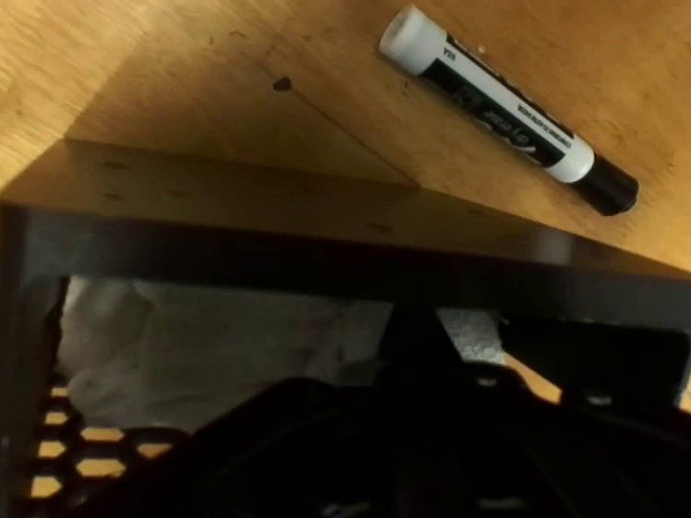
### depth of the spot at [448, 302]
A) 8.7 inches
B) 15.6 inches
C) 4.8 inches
C)

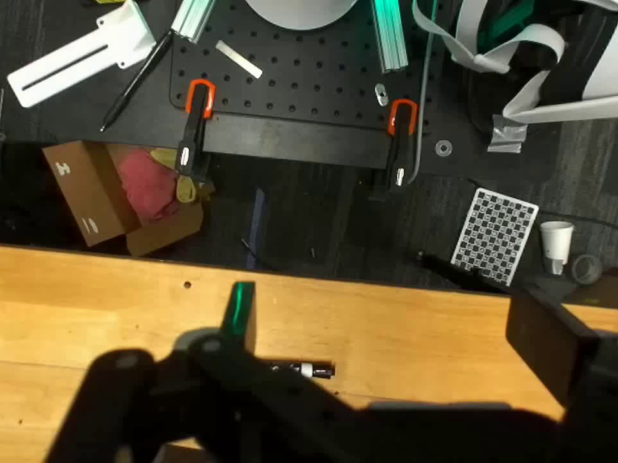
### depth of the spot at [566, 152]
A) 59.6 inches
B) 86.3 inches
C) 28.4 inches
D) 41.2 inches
A)

